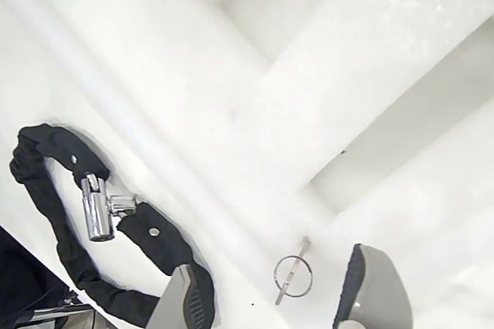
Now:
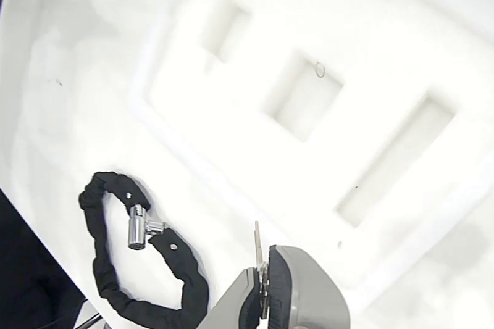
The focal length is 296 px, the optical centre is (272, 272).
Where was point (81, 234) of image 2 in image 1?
[31, 212]
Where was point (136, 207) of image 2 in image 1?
[89, 177]
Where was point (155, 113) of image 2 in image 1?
[74, 24]
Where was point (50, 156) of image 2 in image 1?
out of view
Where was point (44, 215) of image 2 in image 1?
out of view
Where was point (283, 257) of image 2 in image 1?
moved
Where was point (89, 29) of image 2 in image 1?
out of view
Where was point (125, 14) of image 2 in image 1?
out of view
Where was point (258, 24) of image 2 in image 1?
out of view
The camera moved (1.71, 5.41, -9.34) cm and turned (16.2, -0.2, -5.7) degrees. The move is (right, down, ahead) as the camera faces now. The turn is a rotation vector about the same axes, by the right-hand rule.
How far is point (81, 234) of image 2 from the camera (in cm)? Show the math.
Match in image 1: (31, 212)
Lens distortion: too large to triangulate
Depth by eye ≈ 43.8 cm
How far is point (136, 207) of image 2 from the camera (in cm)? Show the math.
Match in image 1: (89, 177)
Lens distortion: small
Corrected for the turn = (89, 177) rotated by (-16.2, 0.2, 5.7) degrees = (106, 247)
Parallax in y = 247 - 207 = 40 px
Pixels from centre = 247 - 272 = -25 px
Depth = (focal length * move down - pixels from centre * move ahead) / parallax = (296 * 5.41 - (-25) * (-9.34)) / 40 = (1601.36 - 233.5) / 40 = 1367.86 / 40 = 34.2 cm
